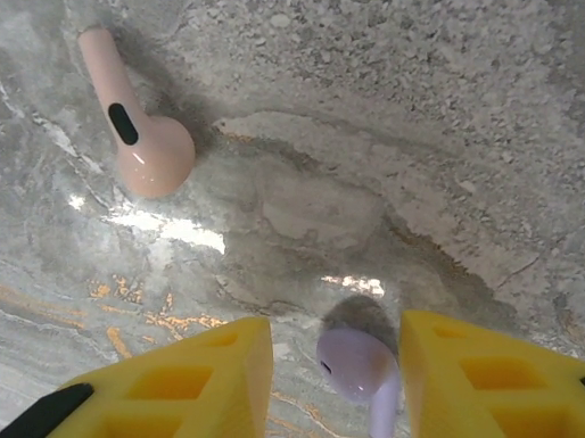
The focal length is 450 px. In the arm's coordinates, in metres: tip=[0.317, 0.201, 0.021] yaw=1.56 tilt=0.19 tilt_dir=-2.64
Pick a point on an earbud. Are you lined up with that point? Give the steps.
Earbud: at (360, 369)
Spot straight below the gripper: (338, 312)
Gap right in the image ≈ 0.005 m
Gap up in the image ≈ -0.010 m
Image right, in the arm's axes = (cos(yaw), sin(yaw)) = (cos(1.56), sin(1.56)) = (0.011, 1.000)
Image up, in the arm's axes = (-sin(yaw), cos(yaw)) = (-1.000, 0.011)
Move = gap right * image right + gap up * image up = 0.005 * (0.011, 1.000) + (-0.010) * (-1.000, 0.011) = (0.010, 0.005) m
New position = tip + move = (0.317, 0.201) + (0.010, 0.005) = (0.327, 0.206) m
Length of the move = sqrt(0.010^2 + 0.005^2) = 0.011 m
Lined up (within 0.02 m)? 0.011 < 0.02, so yes
